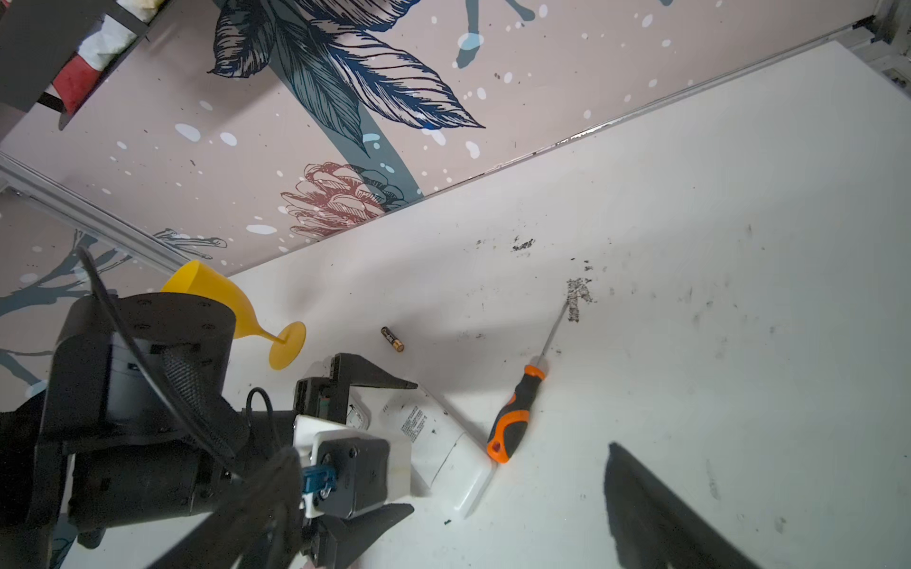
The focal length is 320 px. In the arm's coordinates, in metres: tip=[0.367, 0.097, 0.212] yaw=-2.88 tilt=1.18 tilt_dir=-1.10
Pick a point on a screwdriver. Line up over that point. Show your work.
Screwdriver: at (515, 418)
Going straight down, the gripper lands at: (572, 510)
Offset right in the image ~ -0.028 m
Offset up in the image ~ 0.060 m
Image right, in the arm's axes = (cos(yaw), sin(yaw)) = (cos(-2.88), sin(-2.88)) = (-0.966, -0.259)
Image up, in the arm's axes = (-sin(yaw), cos(yaw)) = (0.259, -0.966)
Move = offset right * image right + offset up * image up = -0.028 * (-0.966, -0.259) + 0.060 * (0.259, -0.966) = (0.043, -0.051) m
New position = tip + move = (0.367, 0.097) + (0.043, -0.051) = (0.410, 0.046) m
Distance to move = sqrt(0.043**2 + (-0.051)**2) = 0.067 m
Lined up before the move (within 0.02 m)? 0.067 >= 0.02, so no
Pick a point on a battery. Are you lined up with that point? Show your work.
Battery: at (393, 339)
Going straight down, the gripper lands at: (572, 510)
Offset right in the image ~ -0.174 m
Offset up in the image ~ 0.170 m
Image right, in the arm's axes = (cos(yaw), sin(yaw)) = (cos(-2.88), sin(-2.88)) = (-0.966, -0.259)
Image up, in the arm's axes = (-sin(yaw), cos(yaw)) = (0.259, -0.966)
Move = offset right * image right + offset up * image up = -0.174 * (-0.966, -0.259) + 0.170 * (0.259, -0.966) = (0.212, -0.119) m
New position = tip + move = (0.367, 0.097) + (0.212, -0.119) = (0.579, -0.022) m
Distance to move = sqrt(0.212**2 + (-0.119)**2) = 0.243 m
Lined up (within 0.02 m)? 0.243 >= 0.02, so no
